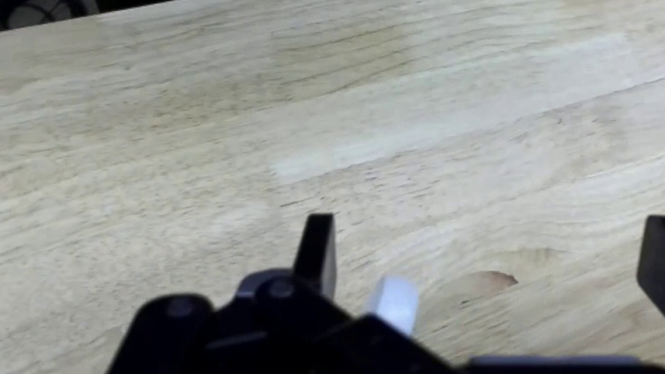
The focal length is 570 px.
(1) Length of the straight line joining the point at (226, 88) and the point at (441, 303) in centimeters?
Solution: 18.8 cm.
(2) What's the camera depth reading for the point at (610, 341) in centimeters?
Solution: 34.7 cm.
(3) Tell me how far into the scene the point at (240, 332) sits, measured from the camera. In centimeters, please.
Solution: 11.5 cm.
